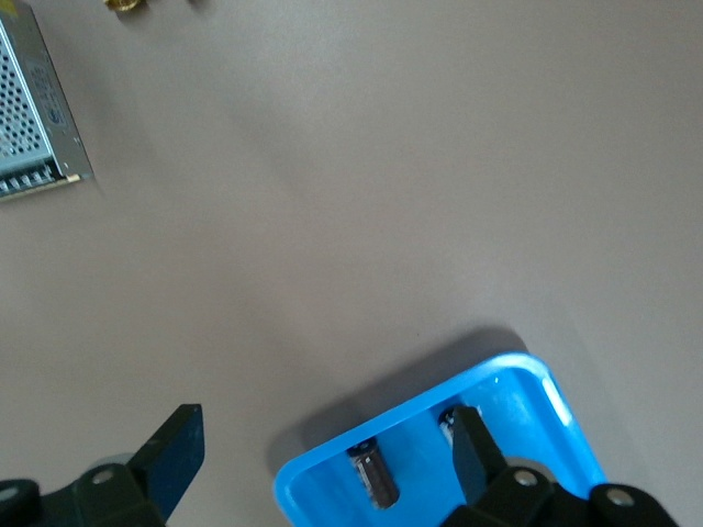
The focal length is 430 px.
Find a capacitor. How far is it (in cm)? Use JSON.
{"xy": [365, 455], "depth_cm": 36.9}
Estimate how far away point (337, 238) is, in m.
0.35
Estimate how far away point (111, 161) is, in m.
0.34
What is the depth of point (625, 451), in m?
0.40
